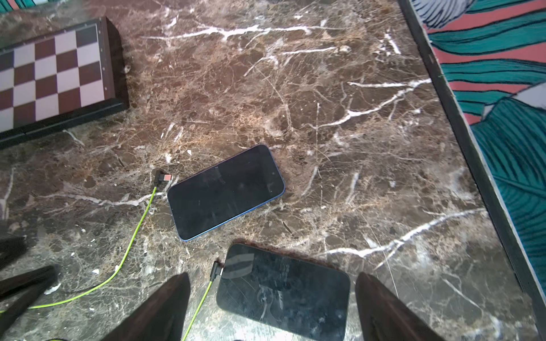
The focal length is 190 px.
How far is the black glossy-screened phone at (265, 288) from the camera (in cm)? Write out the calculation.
True size ≈ 14.8 cm
Edge pixels: (221, 276), (347, 310)
Size in the image = sqrt((347 - 221)^2 + (310 - 276)^2) = 131 px
Distance = focal length * true size / size in the image = 190 * 14.8 / 131 = 21.5 cm
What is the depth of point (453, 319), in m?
0.213
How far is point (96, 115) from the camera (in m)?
0.280
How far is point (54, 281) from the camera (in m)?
0.242
